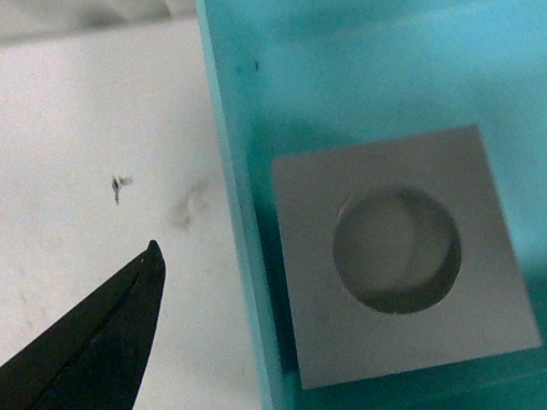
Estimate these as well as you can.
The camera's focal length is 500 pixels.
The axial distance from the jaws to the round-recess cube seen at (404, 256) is 7.7 cm.
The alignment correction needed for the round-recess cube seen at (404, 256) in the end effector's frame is 3.0 cm to the right and 7.0 cm down.
